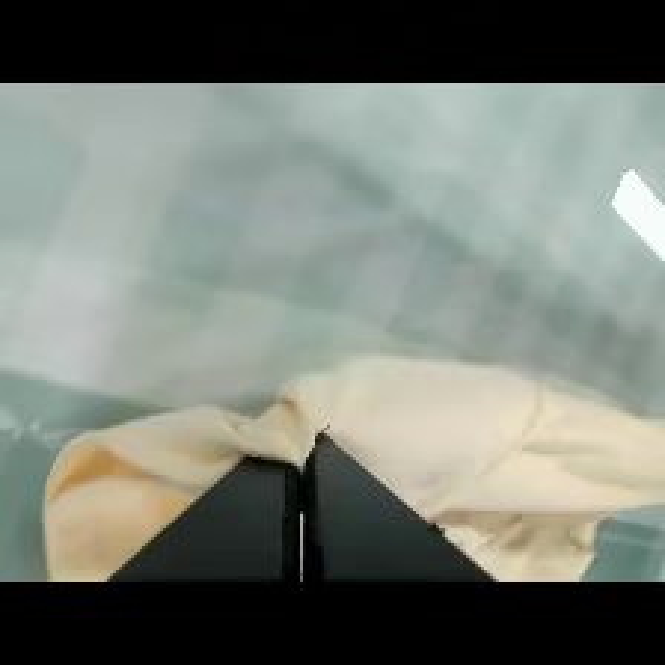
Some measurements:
1. Determine whether the surface at [143, 378] is positioned farther from the camera than the surface at [28, 236]. Write 1 for yes and 0 for no.
1
2. How far apart, point to point, are the surface at [40, 149] and the surface at [126, 203]?
3.7 centimetres
3. What is the depth value of the surface at [126, 203]?
27.3 centimetres
4. What's the distance to the surface at [259, 221] from the camera position?
31.7 centimetres
5. How far off is the surface at [117, 111] from whoever took this picture?
26.1 centimetres
6. How far apart, point to point, are the surface at [28, 236] and the surface at [470, 173]?
24.9 centimetres
